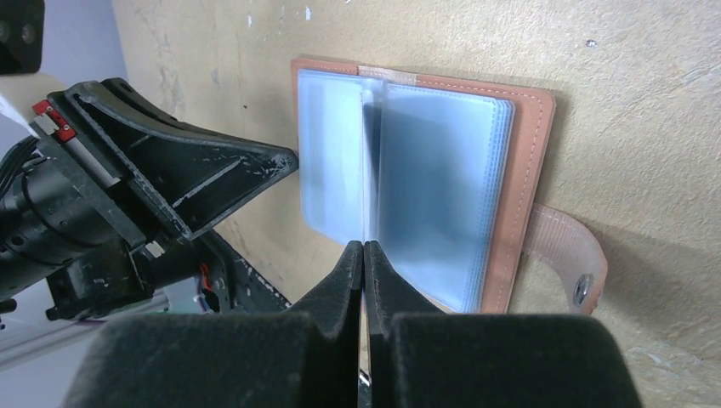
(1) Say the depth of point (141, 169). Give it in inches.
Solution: Roughly 8.1 in.
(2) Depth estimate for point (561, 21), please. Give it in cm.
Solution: Roughly 11.7 cm.
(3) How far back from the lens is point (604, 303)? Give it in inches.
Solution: Roughly 5.1 in.
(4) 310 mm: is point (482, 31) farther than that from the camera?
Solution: No.
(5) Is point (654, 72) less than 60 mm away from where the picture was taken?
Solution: No.
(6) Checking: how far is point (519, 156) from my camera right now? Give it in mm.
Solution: Roughly 135 mm.
